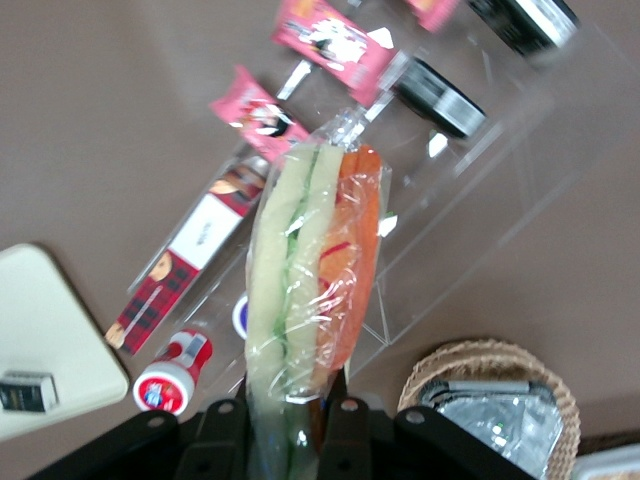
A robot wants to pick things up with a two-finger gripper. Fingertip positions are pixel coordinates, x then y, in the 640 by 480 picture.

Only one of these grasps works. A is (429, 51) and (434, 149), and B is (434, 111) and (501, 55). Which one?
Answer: A

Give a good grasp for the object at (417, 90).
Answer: [[411, 127], [453, 74]]

